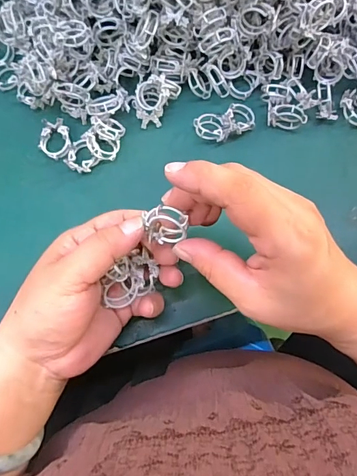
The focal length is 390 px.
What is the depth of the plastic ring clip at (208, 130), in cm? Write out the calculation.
Edge pixels: (193, 127), (228, 127)
Actual size ≈ 3.0 cm
Size in the image = 228 − 193 = 35 px
Depth = focal length × actual size ÷ size in the image = 390 × 3.0 ÷ 35 = 33.4 cm
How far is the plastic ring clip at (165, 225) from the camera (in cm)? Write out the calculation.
Edge pixels: (142, 224), (188, 224)
Actual size ≈ 2.8 cm
Size in the image = 188 − 142 = 46 px
Depth = focal length × actual size ÷ size in the image = 390 × 2.8 ÷ 46 = 23.7 cm
